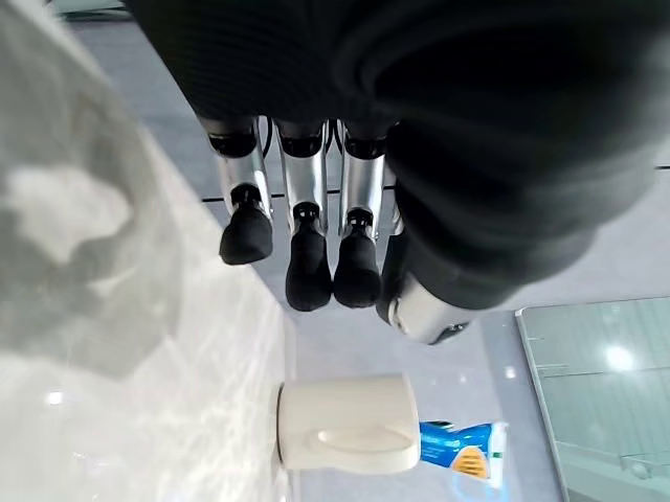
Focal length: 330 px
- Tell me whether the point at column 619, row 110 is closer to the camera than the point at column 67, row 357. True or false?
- true
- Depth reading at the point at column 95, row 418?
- About 74 mm.
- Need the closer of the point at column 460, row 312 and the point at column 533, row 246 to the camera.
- The point at column 533, row 246 is the nearer one.
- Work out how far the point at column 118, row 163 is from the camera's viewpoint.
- Its depth is about 86 mm.
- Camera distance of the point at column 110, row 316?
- Looks like 81 mm.
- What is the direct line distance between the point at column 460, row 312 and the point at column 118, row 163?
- Roughly 101 mm in a straight line.
